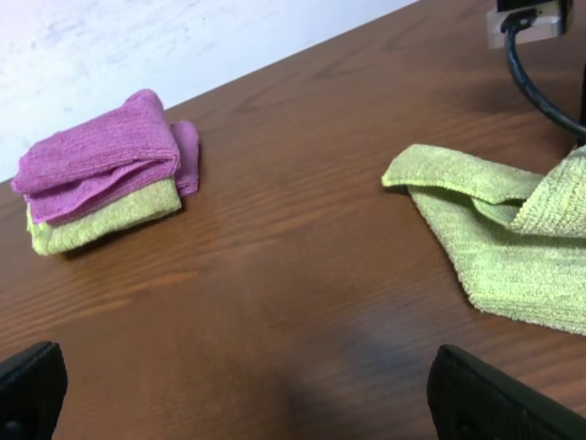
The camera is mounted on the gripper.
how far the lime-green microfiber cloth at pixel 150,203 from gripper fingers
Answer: The gap is 299 millimeters.
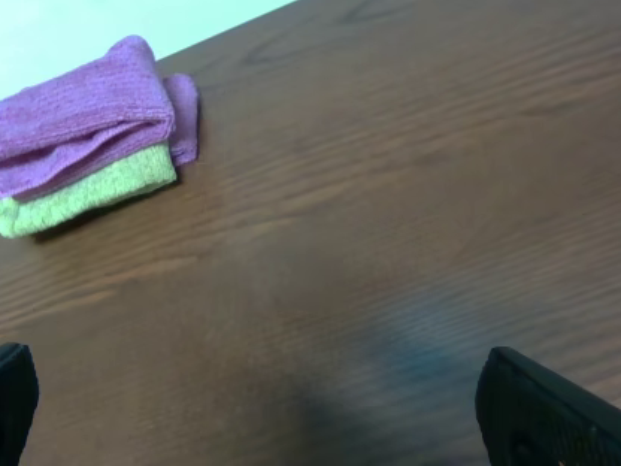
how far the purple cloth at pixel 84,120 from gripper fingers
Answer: The gap is 300 millimeters.
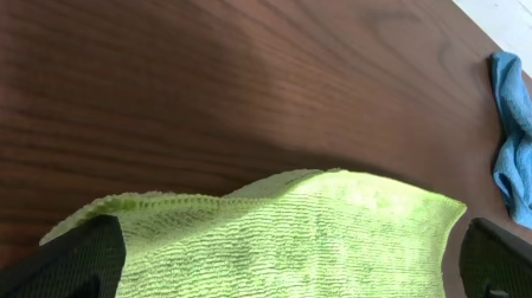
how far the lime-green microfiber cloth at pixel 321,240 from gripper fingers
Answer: The gap is 128 millimeters.
